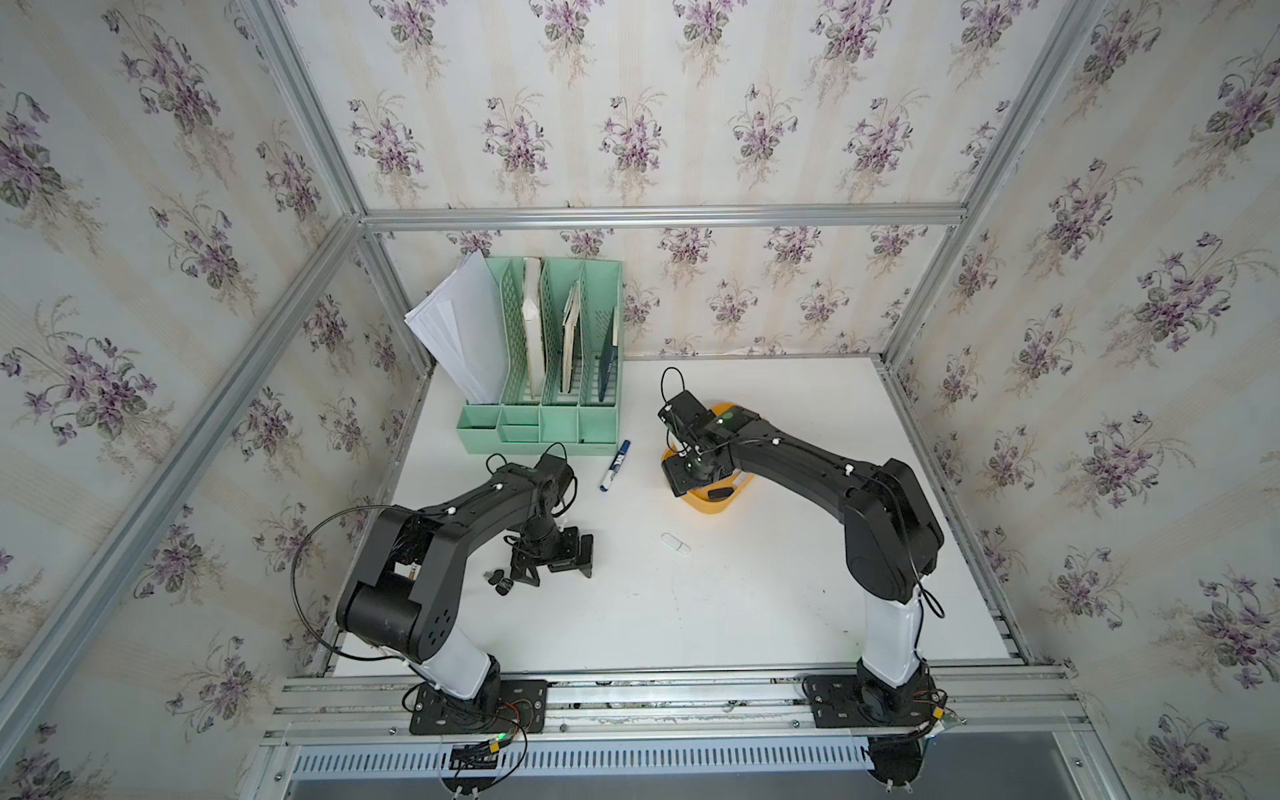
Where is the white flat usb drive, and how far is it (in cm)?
(729, 544), 92.3 cm
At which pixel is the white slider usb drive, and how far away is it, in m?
(638, 596), 0.859 m
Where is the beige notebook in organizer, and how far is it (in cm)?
(573, 307), 103.0 cm
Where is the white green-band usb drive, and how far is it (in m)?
(681, 529), 0.930 m
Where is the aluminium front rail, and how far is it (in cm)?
(1023, 699), 76.9 cm
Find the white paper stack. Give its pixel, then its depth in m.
(463, 322), 0.971 m
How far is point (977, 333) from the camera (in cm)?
98.0
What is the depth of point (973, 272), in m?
0.990
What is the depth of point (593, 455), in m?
1.040
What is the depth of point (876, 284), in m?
1.120
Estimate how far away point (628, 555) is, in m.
0.914
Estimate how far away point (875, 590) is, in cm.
52.9
